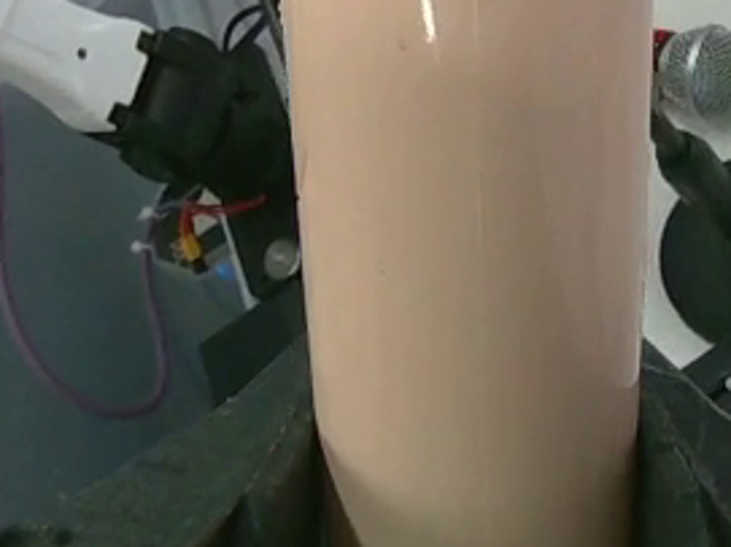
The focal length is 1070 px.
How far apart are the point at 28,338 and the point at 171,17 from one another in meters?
0.277

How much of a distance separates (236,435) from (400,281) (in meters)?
0.024

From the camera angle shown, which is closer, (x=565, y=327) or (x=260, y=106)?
(x=565, y=327)

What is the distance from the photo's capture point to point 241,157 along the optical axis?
0.720 meters

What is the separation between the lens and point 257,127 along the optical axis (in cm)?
72.3

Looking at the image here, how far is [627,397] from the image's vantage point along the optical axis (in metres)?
0.098

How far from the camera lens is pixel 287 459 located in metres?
0.097

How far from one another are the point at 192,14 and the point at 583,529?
2.673 ft

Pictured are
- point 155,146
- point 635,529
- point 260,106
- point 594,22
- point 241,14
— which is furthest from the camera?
point 241,14

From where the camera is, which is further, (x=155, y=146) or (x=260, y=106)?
(x=260, y=106)

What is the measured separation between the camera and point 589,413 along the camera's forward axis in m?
0.094

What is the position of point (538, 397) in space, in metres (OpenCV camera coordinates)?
(0.015, 0.011, 0.092)

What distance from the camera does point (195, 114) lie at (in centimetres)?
66.9

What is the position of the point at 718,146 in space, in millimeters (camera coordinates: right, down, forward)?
(200, -72, 581)

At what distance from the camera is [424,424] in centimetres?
9.3

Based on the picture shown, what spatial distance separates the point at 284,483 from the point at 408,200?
0.027m

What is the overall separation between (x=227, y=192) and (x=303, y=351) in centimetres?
62.5

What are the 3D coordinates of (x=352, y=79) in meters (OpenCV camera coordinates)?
(-0.001, -0.016, 0.085)

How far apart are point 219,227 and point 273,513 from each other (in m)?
0.696

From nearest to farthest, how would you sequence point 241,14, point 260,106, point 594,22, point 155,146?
point 594,22 → point 155,146 → point 260,106 → point 241,14

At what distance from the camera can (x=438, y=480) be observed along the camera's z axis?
9.4 cm

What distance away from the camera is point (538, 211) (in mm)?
86

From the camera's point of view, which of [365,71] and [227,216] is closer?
[365,71]
